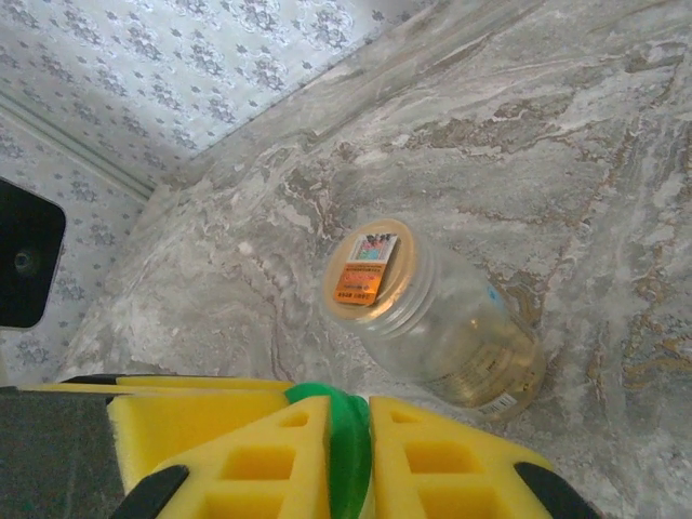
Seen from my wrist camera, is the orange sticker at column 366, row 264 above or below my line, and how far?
up 0.013 m
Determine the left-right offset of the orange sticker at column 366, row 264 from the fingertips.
right 0.005 m
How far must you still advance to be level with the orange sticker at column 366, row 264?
around 0.051 m
